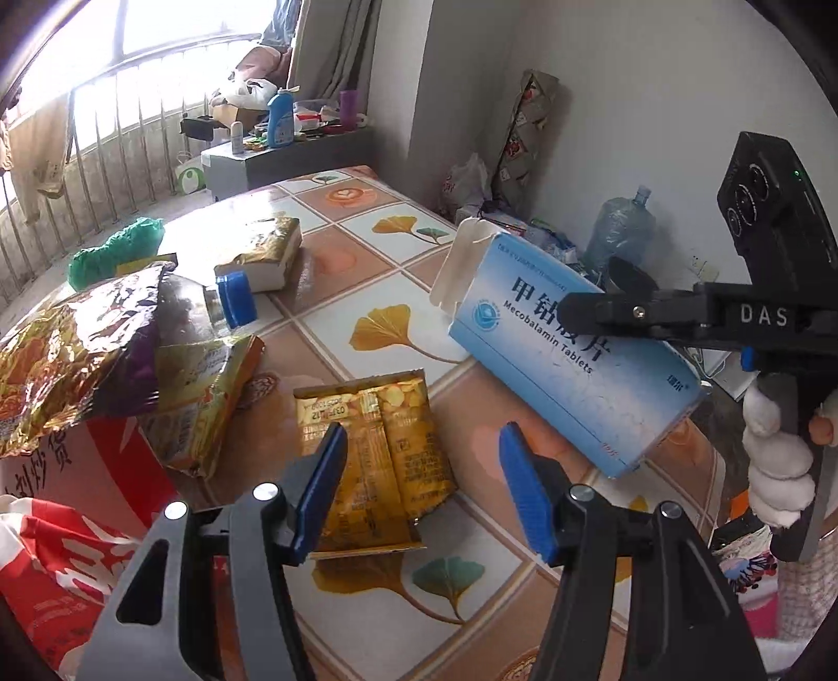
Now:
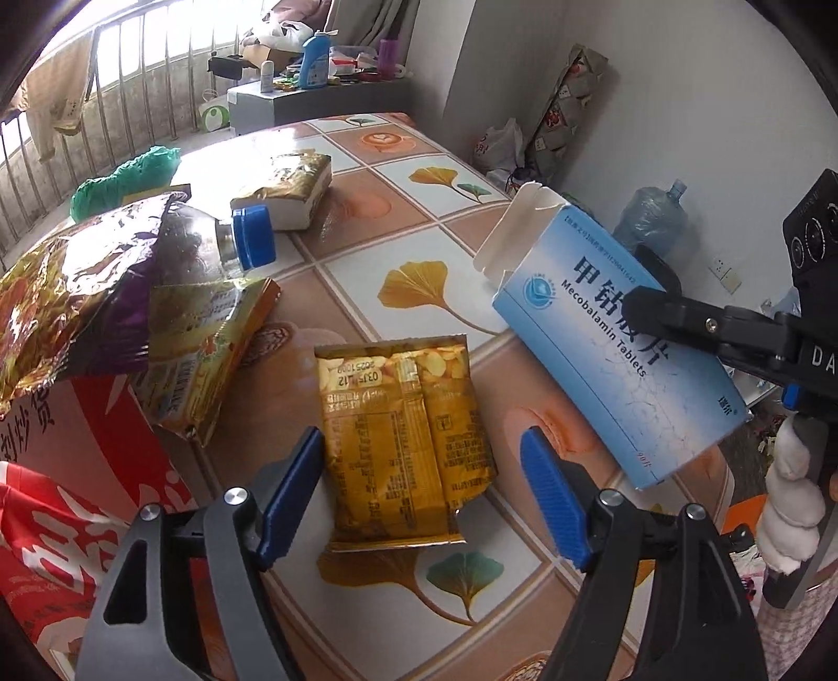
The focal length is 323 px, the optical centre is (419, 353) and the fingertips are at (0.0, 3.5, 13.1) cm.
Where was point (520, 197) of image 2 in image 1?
[460, 233]
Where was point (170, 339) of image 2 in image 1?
[172, 392]
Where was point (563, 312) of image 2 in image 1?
[509, 330]
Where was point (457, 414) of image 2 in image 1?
[414, 437]
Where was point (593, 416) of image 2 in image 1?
[555, 419]
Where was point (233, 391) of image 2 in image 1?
[230, 432]
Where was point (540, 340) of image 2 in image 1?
[495, 359]
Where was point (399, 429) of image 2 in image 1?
[363, 452]
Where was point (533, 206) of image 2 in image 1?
[471, 240]
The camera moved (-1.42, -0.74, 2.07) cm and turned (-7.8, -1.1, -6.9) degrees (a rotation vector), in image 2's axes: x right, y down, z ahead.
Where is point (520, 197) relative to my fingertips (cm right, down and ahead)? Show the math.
Match in image 1: (460, 233)
Lens distortion: too large to triangulate
Depth by eye ≈ 15.2 cm
Right of the camera ≈ 5.4 cm
Down from the camera ≈ -8.3 cm
Offset = (right, down, depth) − fingertips = (5.4, -8.3, 15.2) − (0.0, 3.5, 13.1) = (5.4, -11.8, 2.1) cm
If I closed now, would that point be between the fingertips? no
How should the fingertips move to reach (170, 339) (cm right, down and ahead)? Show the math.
Match in image 1: (172, 392)
Lens distortion: too large to triangulate
Depth by eye ≈ 11.4 cm
Right of the camera ≈ -11.2 cm
Down from the camera ≈ -0.6 cm
Offset = (right, down, depth) − fingertips = (-11.2, -0.6, 11.4) − (0.0, 3.5, 13.1) = (-11.2, -4.1, -1.7) cm
If I closed now, would that point be between the fingertips? no
